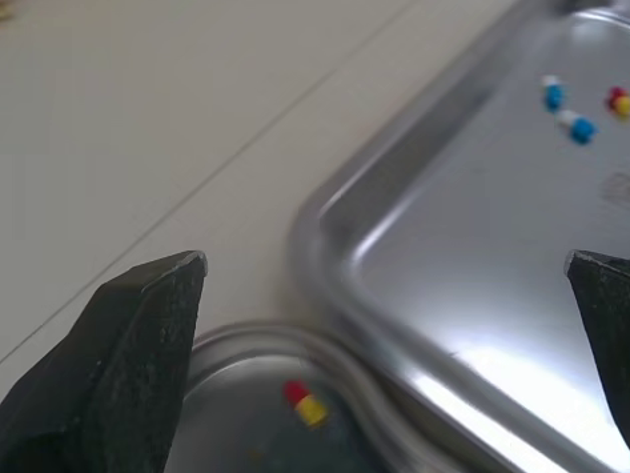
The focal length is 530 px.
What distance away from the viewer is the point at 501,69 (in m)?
0.292

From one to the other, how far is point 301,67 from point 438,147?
115mm

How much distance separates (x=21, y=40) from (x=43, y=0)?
0.049 metres

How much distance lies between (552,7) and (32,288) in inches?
13.24

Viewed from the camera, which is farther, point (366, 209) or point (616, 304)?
point (366, 209)

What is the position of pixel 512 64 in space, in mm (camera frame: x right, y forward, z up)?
(116, 298, 101)

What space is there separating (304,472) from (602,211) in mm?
182

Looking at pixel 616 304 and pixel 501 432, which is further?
pixel 501 432

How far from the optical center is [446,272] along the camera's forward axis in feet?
0.773

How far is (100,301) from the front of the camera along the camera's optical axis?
0.246ft

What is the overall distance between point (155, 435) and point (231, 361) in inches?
5.57

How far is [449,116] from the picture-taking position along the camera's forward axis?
270 millimetres

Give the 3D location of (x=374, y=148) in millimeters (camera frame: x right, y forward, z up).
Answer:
(29, 248, 42)

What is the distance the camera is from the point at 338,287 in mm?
225

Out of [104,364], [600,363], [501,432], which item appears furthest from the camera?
[501,432]

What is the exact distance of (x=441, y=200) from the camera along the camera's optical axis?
0.257 metres

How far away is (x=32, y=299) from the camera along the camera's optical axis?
0.868ft

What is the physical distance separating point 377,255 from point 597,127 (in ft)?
0.476

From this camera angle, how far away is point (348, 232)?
0.242 m

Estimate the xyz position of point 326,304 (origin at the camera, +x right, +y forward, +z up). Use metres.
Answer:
(0.005, 0.207, -0.027)

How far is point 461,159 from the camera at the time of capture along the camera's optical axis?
0.270 metres

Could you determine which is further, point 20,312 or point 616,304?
point 20,312

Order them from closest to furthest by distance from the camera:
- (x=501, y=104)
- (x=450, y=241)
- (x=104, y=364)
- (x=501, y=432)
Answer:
1. (x=104, y=364)
2. (x=501, y=432)
3. (x=450, y=241)
4. (x=501, y=104)
